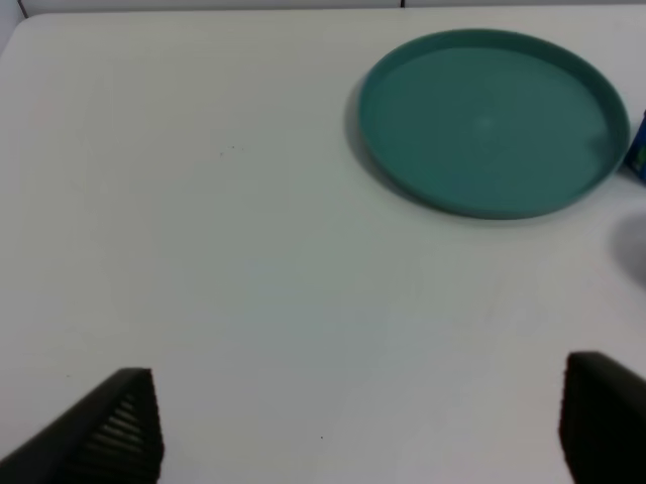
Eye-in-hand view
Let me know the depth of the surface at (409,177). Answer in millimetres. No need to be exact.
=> 442mm
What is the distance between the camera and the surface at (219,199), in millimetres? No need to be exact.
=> 436mm
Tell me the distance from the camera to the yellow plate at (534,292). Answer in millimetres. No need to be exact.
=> no yellow plate in this image
